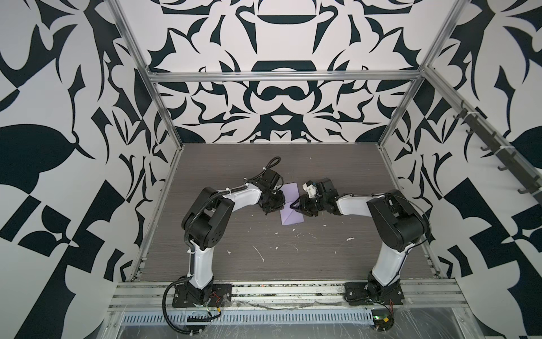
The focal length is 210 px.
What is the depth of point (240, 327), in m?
0.69
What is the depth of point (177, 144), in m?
1.25
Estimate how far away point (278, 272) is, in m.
0.81
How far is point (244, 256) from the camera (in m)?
0.85
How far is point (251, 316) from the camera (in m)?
0.72
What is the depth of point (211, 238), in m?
0.52
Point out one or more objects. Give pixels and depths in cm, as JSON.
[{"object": "white slotted cable duct", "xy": [142, 317], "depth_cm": 71.7}, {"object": "small green circuit board", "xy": [384, 319], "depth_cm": 71.9}, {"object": "aluminium base rail front", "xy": [127, 296], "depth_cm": 76.5}]
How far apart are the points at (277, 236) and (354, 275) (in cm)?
32.3
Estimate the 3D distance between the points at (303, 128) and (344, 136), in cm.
25.7
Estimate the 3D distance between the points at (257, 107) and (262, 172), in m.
0.44
